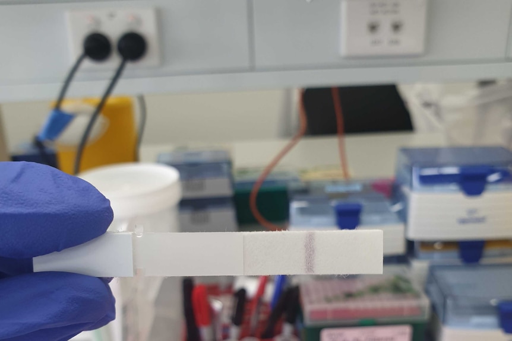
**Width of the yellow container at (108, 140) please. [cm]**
12.4

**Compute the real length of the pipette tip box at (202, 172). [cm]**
10.2

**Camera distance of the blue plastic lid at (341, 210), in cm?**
72.9

